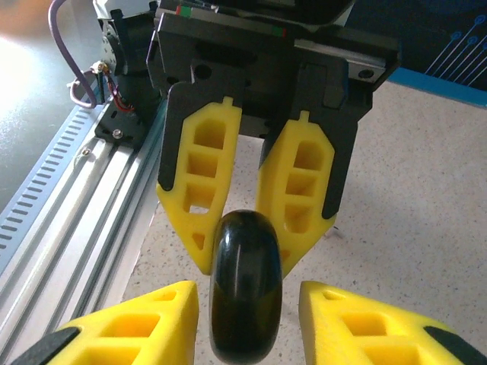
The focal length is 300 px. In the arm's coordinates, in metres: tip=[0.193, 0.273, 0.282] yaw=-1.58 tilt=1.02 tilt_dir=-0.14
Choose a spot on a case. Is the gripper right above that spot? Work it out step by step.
Case: at (246, 285)
Where the gripper would land: (249, 296)
Gap right in the image: about -0.004 m
Gap up in the image: about -0.001 m
Image right, in the arm's axes = (cos(yaw), sin(yaw)) = (cos(-1.58), sin(-1.58)) = (-0.009, -1.000)
Image up, in the arm's axes = (-sin(yaw), cos(yaw)) = (1.000, -0.009)
Move = gap right * image right + gap up * image up = -0.004 * (-0.009, -1.000) + (-0.001) * (1.000, -0.009) = (-0.001, 0.004) m
New position = tip + move = (0.193, 0.273) + (-0.001, 0.004) = (0.192, 0.277) m
Length of the move = sqrt((-0.001)^2 + 0.004^2) = 0.004 m
Lined up (within 0.02 m)? 0.004 < 0.02, so yes
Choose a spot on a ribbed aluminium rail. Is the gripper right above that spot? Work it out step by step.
Ribbed aluminium rail: at (69, 220)
Where the gripper would land: (249, 296)
Gap right in the image: about -0.166 m
Gap up in the image: about 0.135 m
Image right, in the arm's axes = (cos(yaw), sin(yaw)) = (cos(-1.58), sin(-1.58)) = (-0.009, -1.000)
Image up, in the arm's axes = (-sin(yaw), cos(yaw)) = (1.000, -0.009)
Move = gap right * image right + gap up * image up = -0.166 * (-0.009, -1.000) + 0.135 * (1.000, -0.009) = (0.136, 0.165) m
New position = tip + move = (0.193, 0.273) + (0.136, 0.165) = (0.329, 0.438) m
Length of the move = sqrt(0.136^2 + 0.165^2) = 0.214 m
Lined up (within 0.02 m)? 0.214 >= 0.02, so no
